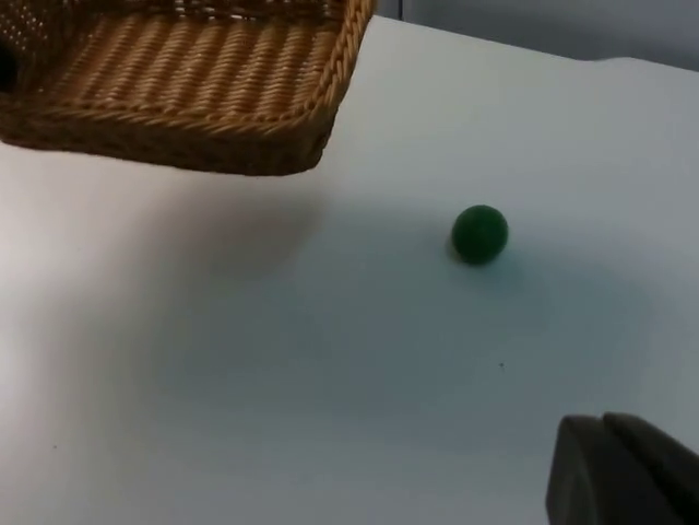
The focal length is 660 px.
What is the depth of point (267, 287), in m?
0.507
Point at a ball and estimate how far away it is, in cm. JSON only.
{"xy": [480, 234], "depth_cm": 49.1}
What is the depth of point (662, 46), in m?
0.744
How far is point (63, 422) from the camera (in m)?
0.433
